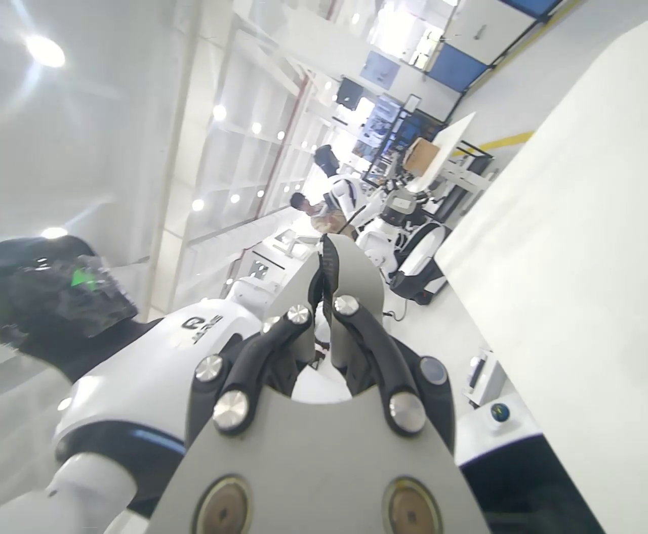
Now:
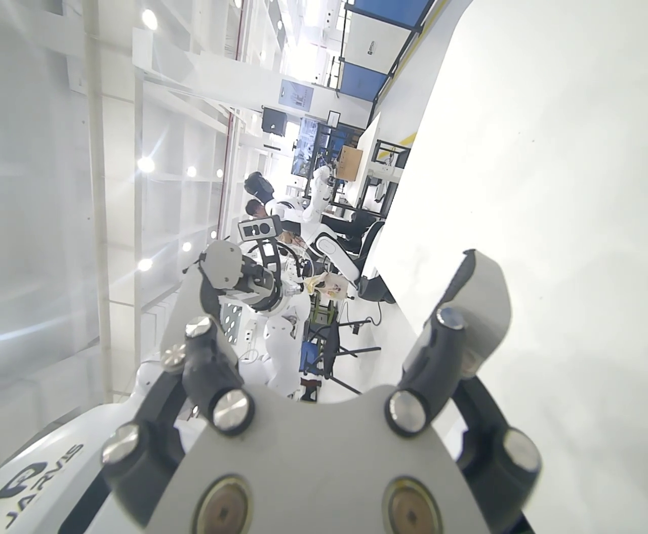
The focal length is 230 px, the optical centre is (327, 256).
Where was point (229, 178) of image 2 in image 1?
[288, 142]
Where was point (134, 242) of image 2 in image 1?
[195, 183]
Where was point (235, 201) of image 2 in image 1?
[287, 166]
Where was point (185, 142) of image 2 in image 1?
[258, 97]
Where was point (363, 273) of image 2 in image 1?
[402, 268]
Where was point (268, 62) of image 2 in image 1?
[357, 27]
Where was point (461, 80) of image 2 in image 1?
[596, 110]
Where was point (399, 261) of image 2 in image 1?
[470, 263]
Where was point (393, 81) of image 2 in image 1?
[493, 74]
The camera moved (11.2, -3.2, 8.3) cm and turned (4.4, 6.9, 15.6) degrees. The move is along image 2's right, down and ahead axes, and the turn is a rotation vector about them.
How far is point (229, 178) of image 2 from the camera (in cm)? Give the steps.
Same point in image 1: (288, 142)
Lens distortion: small
With the camera's turn undone = (288, 142) rotated by (-4.4, -6.9, -15.6) degrees = (234, 178)
Parallax in x = 234 - 229 = 5 px, too small to triangulate
Depth by eye ≈ 551.6 cm
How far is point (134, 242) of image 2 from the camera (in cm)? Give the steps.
Same point in image 1: (195, 183)
Lens distortion: too large to triangulate
Depth by eye ≈ 348.7 cm
